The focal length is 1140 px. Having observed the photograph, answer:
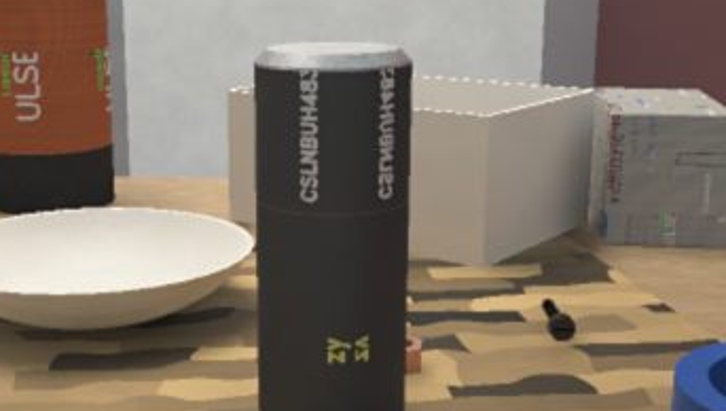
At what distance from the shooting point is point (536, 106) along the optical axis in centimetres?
63.3

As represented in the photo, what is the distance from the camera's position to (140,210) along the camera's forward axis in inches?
23.70

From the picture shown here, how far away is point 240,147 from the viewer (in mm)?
693

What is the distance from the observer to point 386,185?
374 millimetres

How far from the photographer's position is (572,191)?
0.69 meters

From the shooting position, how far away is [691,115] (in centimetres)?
64.6

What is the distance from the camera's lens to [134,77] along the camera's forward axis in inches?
88.45

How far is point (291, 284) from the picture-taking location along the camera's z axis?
37.8 centimetres

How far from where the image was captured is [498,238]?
2.029ft

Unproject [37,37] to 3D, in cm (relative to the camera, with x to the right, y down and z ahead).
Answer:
(-20.3, -10.5, 69.6)
